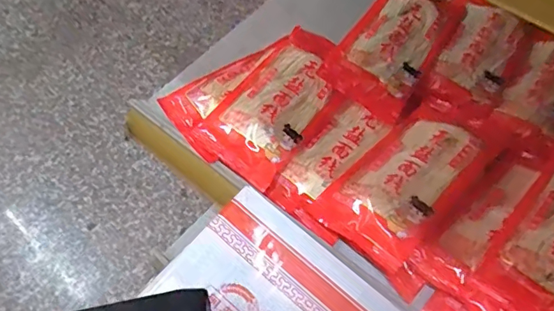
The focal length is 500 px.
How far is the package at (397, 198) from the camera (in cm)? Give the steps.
Edge pixels: (477, 107), (353, 246)
Actual size ≈ 14.5 cm
Size in pixels = sqrt((477 - 353)^2 + (246 - 107)^2) = 186 px
Distance from the camera = focal length * actual size / size in pixels = 500 * 14.5 / 186 = 39.0 cm
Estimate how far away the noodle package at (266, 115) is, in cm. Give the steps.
Edge pixels: (330, 40), (227, 166)
Actual size ≈ 14.0 cm
Size in pixels = sqrt((330 - 227)^2 + (166 - 40)^2) = 163 px
Distance from the camera = focal length * actual size / size in pixels = 500 * 14.0 / 163 = 42.9 cm
